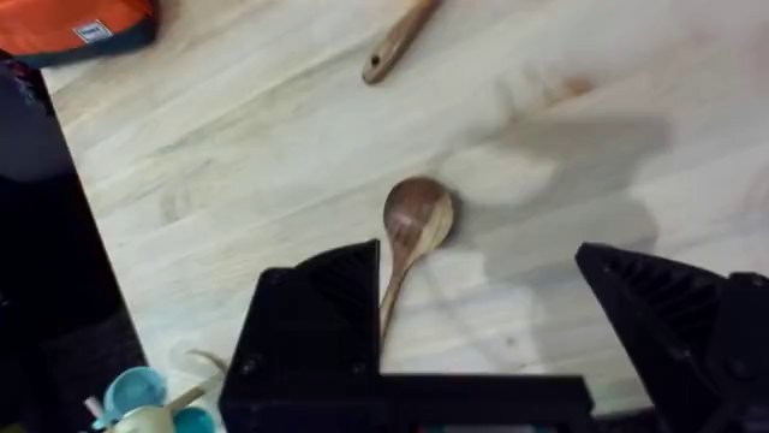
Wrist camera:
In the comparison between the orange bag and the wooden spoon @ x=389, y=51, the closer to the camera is the wooden spoon.
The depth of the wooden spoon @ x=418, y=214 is 17.4 in.
